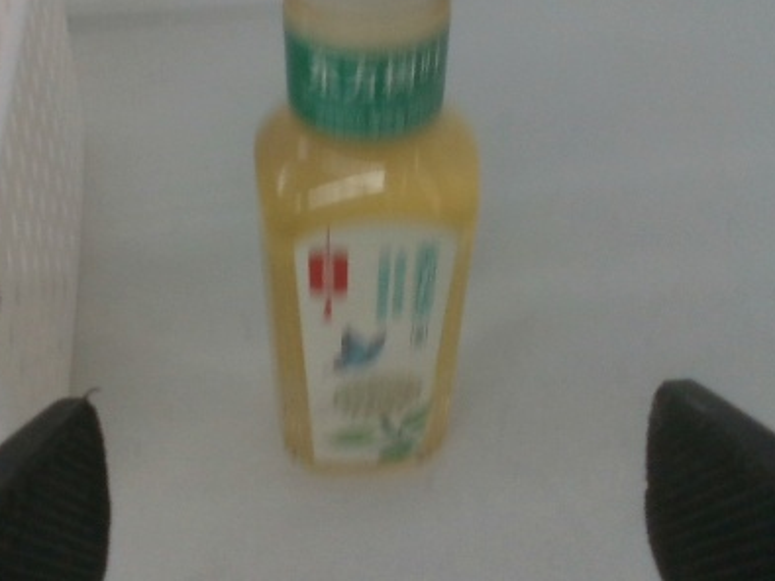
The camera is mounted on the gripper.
The upright tea bottle at (371, 211): still ahead of the fingertips after they advance 89 mm in the direction they face?
Yes.
